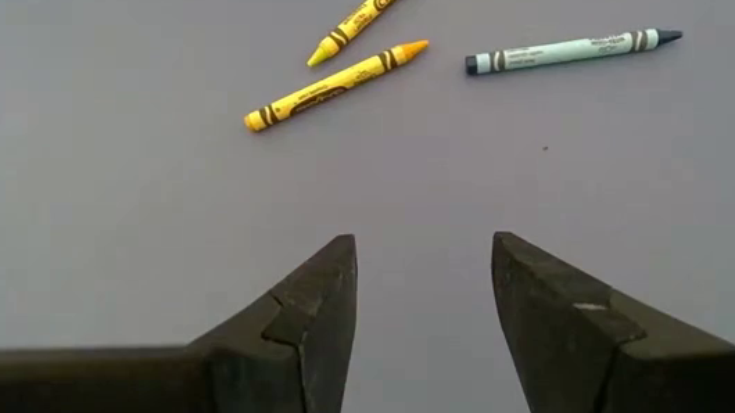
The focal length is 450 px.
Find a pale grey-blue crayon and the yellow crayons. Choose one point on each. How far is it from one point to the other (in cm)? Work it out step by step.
Pale grey-blue crayon: pixel (570, 50), depth: about 19.5 cm
Yellow crayons: pixel (334, 86), depth: about 20.6 cm
Difference across the image: about 10.4 cm
Depth difference = 20.6 - 19.5 = 1.1 cm
Straight-line distance = sqrt(difference across the image^2 + depth difference^2) = sqrt(10.4^2 + 1.1^2) = 10.5 cm
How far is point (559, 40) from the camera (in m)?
0.20
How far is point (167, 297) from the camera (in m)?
0.20
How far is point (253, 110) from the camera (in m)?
0.21
